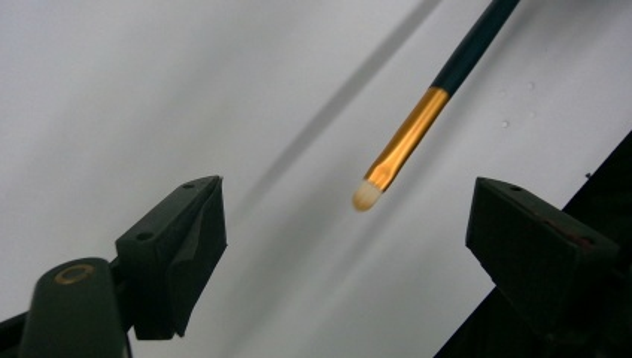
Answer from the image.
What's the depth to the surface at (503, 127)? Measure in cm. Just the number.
16.7

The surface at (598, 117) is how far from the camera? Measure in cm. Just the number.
16.9

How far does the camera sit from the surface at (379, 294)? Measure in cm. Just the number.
17.5

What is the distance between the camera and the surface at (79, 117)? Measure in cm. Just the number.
15.6

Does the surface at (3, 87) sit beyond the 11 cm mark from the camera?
yep

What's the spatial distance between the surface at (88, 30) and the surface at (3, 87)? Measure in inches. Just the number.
1.9

